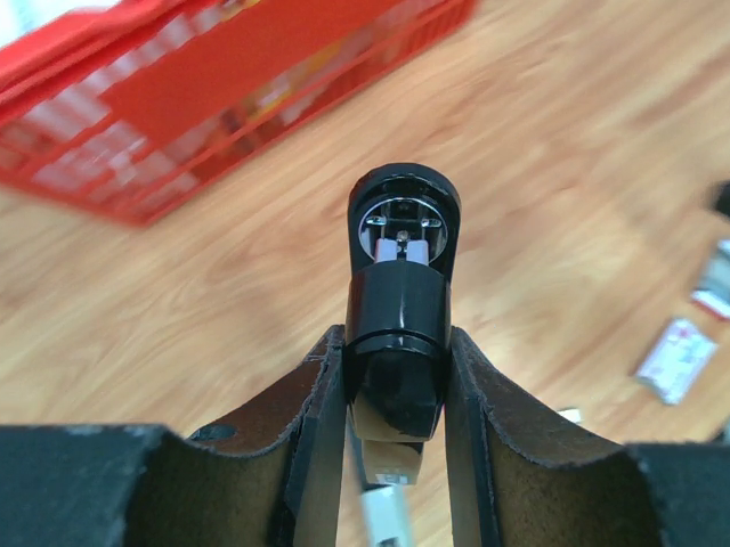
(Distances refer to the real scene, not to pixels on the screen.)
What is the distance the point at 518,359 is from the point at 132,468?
16.48 inches

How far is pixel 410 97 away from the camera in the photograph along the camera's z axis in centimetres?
47.2

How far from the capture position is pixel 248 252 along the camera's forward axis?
1.456 ft

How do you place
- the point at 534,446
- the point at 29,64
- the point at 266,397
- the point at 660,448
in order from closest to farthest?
the point at 660,448 → the point at 534,446 → the point at 266,397 → the point at 29,64

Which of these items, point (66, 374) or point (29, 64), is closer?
point (29, 64)

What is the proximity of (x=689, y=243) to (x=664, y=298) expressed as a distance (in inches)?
2.37

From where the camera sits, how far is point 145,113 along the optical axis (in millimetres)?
303

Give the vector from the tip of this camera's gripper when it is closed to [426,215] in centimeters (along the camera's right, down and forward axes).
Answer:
(0.9, -3.7, 0.5)

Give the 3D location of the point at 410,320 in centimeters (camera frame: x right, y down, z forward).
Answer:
(1.1, 1.2, 12.0)

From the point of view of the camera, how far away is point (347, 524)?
85mm

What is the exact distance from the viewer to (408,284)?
0.410 feet

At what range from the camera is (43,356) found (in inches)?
16.89

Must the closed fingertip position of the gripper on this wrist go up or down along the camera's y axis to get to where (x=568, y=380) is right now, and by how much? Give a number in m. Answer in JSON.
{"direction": "down", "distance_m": 0.074}

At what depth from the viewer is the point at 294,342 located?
427 millimetres

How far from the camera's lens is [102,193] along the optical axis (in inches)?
13.77

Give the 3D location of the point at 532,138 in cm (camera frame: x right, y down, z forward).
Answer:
(16.0, -12.9, 46.1)

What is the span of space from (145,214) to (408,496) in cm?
31.6

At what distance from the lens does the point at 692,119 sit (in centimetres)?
46.2

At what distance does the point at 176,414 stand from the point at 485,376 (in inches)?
14.80

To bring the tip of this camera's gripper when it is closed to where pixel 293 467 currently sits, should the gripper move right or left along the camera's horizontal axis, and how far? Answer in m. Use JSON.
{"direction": "left", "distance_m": 0.016}

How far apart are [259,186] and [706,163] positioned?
16.83 inches

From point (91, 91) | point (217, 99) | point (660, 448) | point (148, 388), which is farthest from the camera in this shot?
point (148, 388)

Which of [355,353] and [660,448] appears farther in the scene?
[355,353]

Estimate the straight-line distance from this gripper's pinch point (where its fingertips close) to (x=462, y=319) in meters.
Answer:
0.289

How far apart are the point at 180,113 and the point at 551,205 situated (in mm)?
318

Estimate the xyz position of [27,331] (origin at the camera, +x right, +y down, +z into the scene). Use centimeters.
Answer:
(-28.2, 4.9, 43.4)

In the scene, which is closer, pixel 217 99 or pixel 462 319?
pixel 217 99
